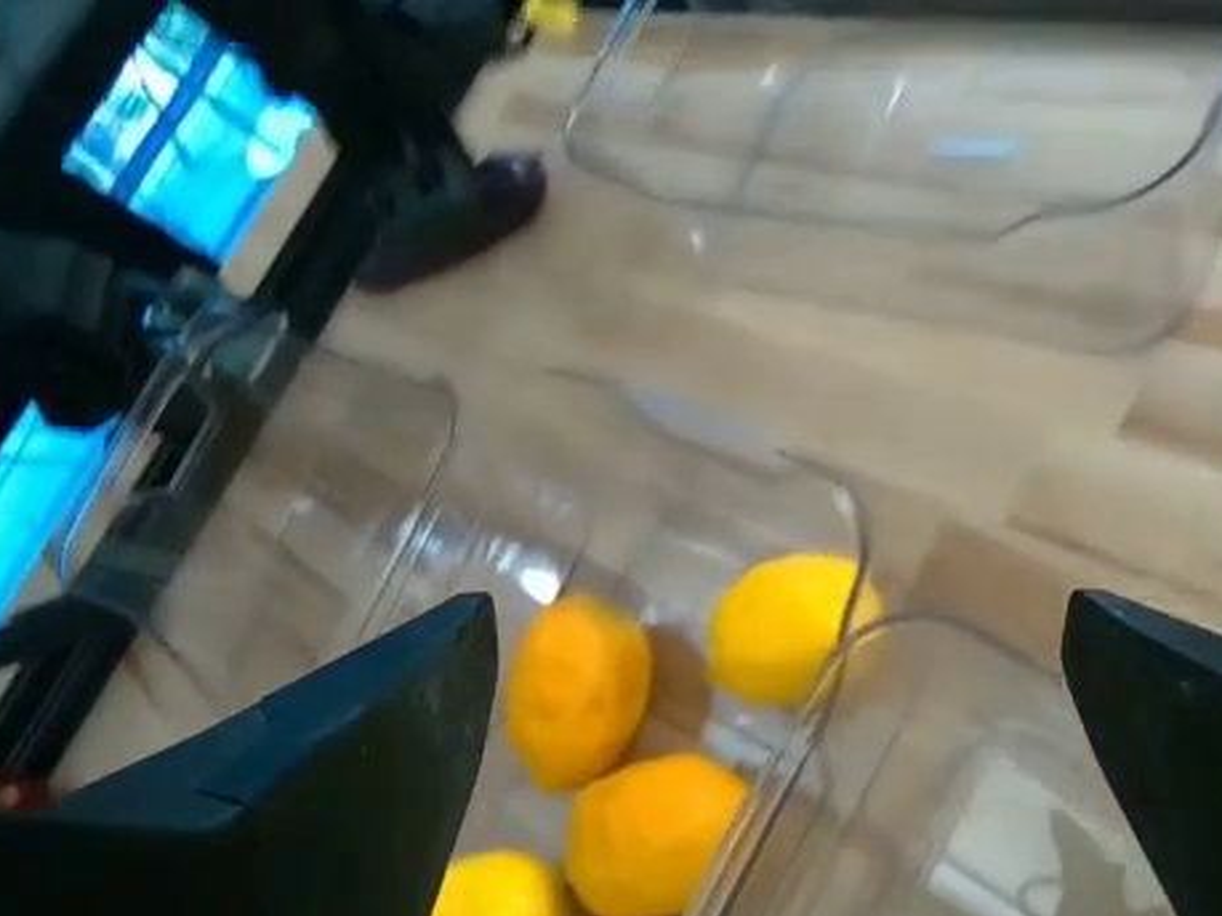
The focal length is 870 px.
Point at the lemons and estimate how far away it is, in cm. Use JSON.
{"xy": [781, 627], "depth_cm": 30.7}
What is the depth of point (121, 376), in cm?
50.3
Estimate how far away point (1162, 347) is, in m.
0.327
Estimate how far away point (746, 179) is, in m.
0.463
